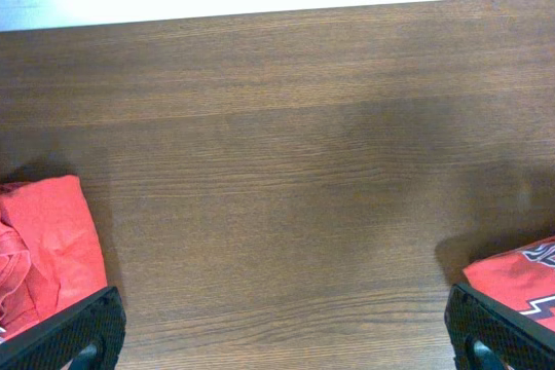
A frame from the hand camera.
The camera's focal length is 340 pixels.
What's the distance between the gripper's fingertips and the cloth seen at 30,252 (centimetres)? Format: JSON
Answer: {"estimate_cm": 36.9}
